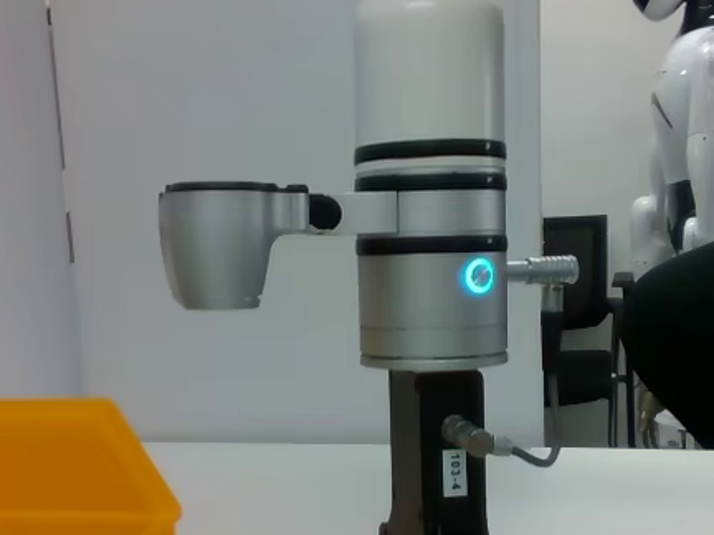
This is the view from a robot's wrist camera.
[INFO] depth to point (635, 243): 2.397 m
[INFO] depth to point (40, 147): 0.837 m
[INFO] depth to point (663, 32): 2.762 m
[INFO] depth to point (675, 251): 2.237 m
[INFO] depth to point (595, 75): 2.805 m
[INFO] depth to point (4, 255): 0.775 m
